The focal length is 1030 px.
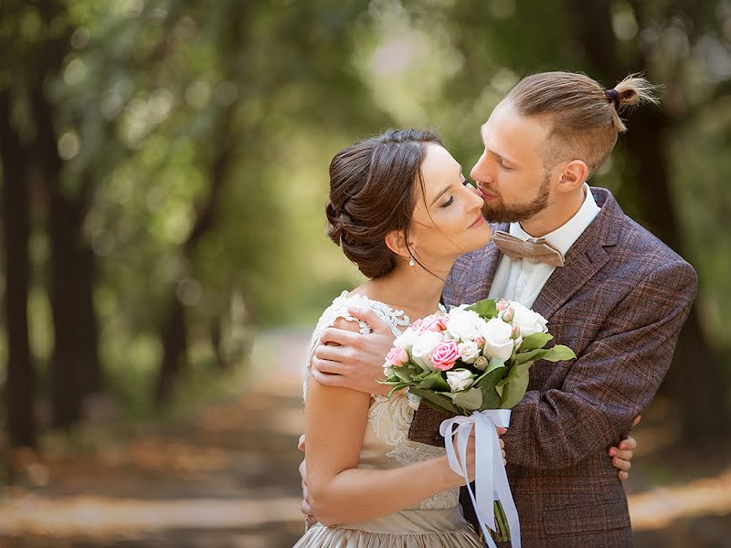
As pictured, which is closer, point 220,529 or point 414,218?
point 414,218

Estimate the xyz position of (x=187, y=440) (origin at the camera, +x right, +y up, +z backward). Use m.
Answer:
(-2.98, -2.80, -17.30)

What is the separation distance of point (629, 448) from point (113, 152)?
887cm

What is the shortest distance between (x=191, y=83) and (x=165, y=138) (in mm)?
914

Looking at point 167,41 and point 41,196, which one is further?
point 41,196

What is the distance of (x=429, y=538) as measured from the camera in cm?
358

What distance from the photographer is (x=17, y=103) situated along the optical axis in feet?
47.9

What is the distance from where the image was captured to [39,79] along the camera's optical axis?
1345 centimetres

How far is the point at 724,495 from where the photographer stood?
426 inches

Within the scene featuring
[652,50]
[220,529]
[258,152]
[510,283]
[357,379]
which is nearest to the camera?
[357,379]

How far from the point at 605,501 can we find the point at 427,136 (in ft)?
4.71

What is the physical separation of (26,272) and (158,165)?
2.47 m

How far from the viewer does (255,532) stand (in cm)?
1035

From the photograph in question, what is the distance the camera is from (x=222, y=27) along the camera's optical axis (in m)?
9.16

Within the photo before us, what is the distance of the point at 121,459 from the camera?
47.5 feet

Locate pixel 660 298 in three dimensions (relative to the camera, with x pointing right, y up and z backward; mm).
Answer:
(1010, -83, -3521)

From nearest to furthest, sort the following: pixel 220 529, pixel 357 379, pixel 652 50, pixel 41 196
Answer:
pixel 357 379, pixel 220 529, pixel 652 50, pixel 41 196

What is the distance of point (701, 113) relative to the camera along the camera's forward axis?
1273 cm

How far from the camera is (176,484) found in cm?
1323

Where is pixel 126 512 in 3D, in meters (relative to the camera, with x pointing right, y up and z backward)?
(-2.61, -2.61, -11.28)

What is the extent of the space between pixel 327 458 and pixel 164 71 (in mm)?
11299

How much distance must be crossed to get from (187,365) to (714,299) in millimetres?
12970

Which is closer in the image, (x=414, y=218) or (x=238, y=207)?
(x=414, y=218)
